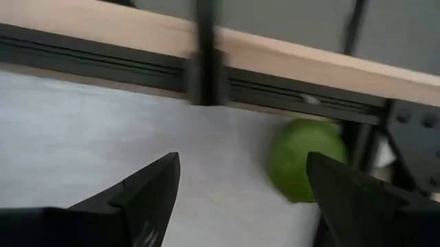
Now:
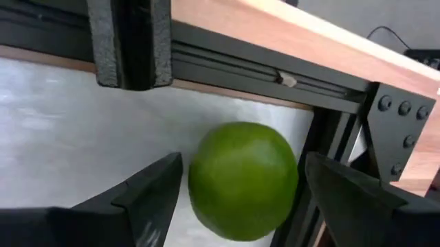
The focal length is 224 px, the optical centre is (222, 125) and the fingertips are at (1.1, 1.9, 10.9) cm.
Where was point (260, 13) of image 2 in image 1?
[292, 56]
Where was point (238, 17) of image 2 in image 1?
[275, 61]
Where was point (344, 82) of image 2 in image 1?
[362, 100]
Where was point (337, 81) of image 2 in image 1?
[355, 99]
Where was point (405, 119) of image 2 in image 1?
[432, 130]
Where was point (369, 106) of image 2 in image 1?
[387, 119]
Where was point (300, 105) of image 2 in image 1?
[327, 118]
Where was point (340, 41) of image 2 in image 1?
[359, 68]
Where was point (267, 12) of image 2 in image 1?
[298, 55]
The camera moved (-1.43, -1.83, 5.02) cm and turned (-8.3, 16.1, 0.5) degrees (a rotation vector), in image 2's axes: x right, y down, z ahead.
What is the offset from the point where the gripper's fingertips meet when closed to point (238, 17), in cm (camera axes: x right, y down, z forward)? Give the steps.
In image 1: (275, 61)
Lens distortion: small
Corrected for the turn = (275, 61) rotated by (8.3, -16.1, -0.5) degrees = (211, 26)
Disparity in x = 211 − 238 = -27 px
Pixels from centre = 211 − 222 = -11 px
Depth = (focal length × move right − pixels from centre × move ahead) / disparity = (224 × (-1.43) − (-11) × 5.02) / (-27) = (-320.32 − (-55.22)) / (-27) = -265.1 / (-27) = 9.8 cm
Right of the camera = (x − centre x) × depth / focal length = (238 − 222) × 9.8 / 224 = 0.7 cm
Down from the camera = (y − centre y) × depth / focal length = (17 − 125) × 9.8 / 224 = -4.7 cm
From the fingertips = (right, down, depth) − fingertips = (0.7, -4.7, 9.8) − (1.1, 1.9, 10.9) = (-0.4, -6.6, -1.1) cm
Between the fingers? no
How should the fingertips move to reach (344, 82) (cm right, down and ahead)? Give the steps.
In image 1: (362, 100)
Lens distortion: small
Corrected for the turn = (362, 100) rotated by (8.3, -16.1, -0.5) degrees = (288, 70)
Disparity in x = 288 − 344 = -56 px
Pixels from centre = 288 − 222 = 66 px
Depth = (focal length × move right − pixels from centre × move ahead) / disparity = (224 × (-1.43) − 66 × 5.02) / (-56) = (-320.32 − 331.32) / (-56) = -651.64 / (-56) = 11.6 cm
Right of the camera = (x − centre x) × depth / focal length = (344 − 222) × 11.6 / 224 = 6.3 cm
Down from the camera = (y − centre y) × depth / focal length = (82 − 125) × 11.6 / 224 = -2.2 cm
From the fingertips = (right, down, depth) − fingertips = (6.3, -2.2, 11.6) − (1.1, 1.9, 10.9) = (5.2, -4.1, 0.7) cm
Between the fingers? no
